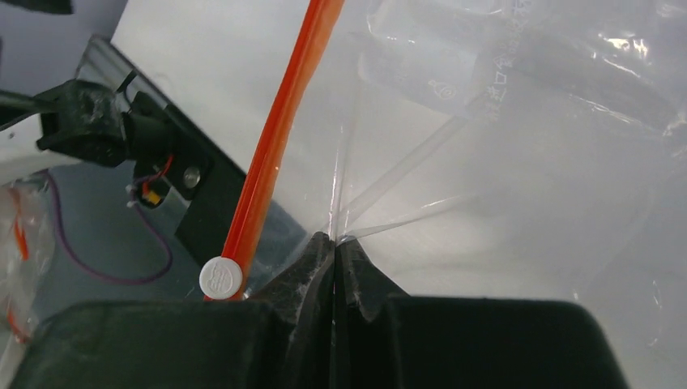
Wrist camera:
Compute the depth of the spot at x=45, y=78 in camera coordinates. I'd estimate 24.4 inches.
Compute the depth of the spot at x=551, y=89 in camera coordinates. I'd estimate 11.3 inches.
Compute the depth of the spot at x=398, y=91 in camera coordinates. I'd estimate 13.7 inches.
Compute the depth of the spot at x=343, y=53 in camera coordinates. I'd estimate 14.9 inches.
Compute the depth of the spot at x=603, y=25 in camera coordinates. I'd estimate 10.7 inches.
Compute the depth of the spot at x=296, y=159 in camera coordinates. I'd estimate 15.9 inches.
